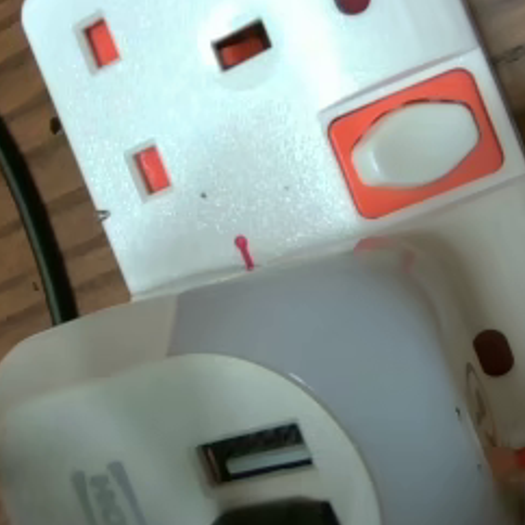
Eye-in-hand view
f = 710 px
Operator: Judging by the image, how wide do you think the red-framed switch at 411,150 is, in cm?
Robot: 1.5cm
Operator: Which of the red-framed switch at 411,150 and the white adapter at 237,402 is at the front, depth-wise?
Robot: the white adapter
